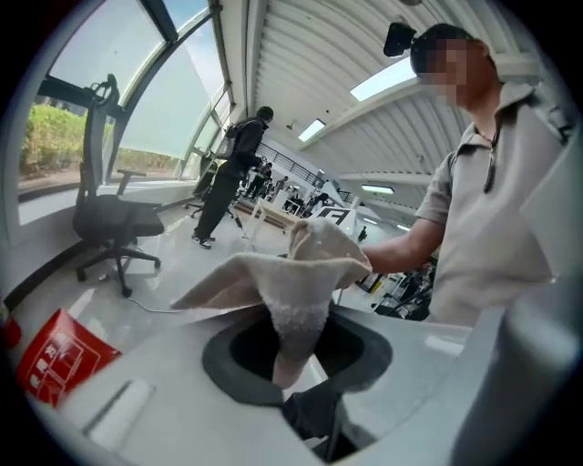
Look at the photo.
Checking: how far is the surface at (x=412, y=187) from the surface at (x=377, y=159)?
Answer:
Somewhere around 115.8 centimeters.
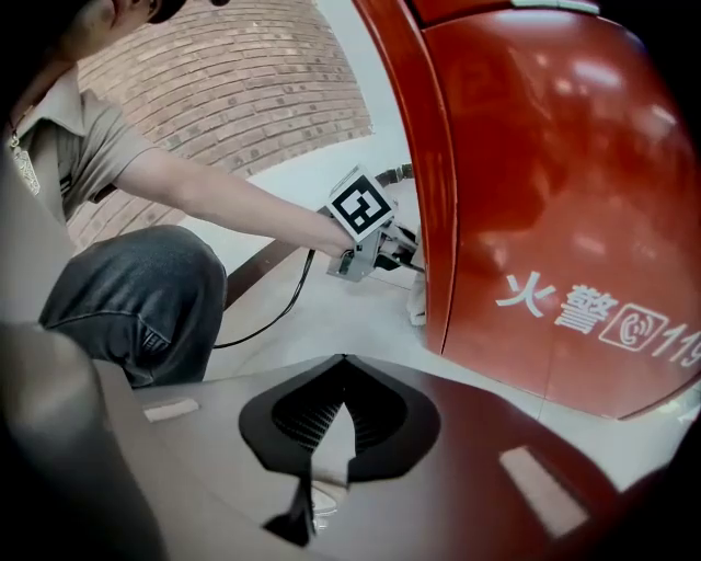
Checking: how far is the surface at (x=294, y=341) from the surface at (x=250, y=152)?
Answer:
Somewhere around 69.7 centimeters.
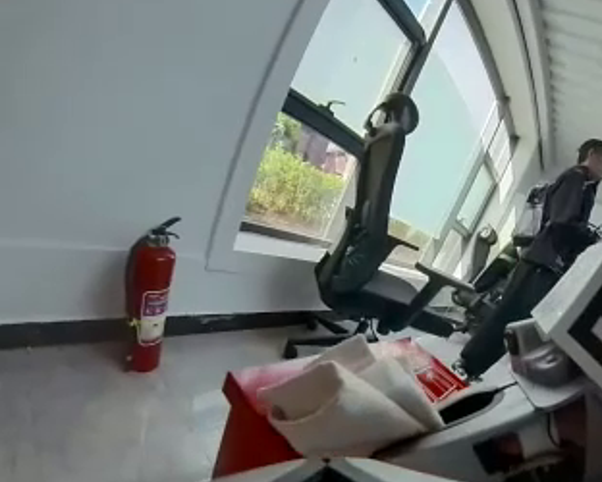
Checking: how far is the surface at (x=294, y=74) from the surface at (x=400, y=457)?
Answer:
Somewhere around 115.4 centimeters.
